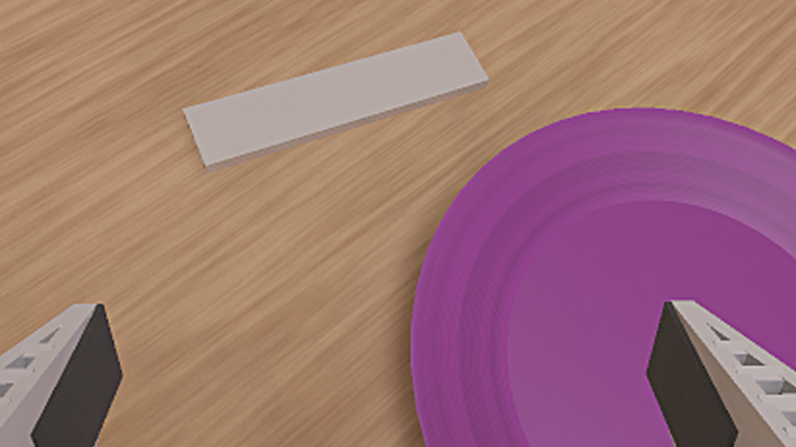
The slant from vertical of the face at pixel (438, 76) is 90 deg.
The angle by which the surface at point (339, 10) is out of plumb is 90 deg.
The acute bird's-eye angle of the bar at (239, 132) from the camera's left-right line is 25 deg.
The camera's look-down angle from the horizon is 63 deg.
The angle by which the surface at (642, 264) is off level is 0 deg.
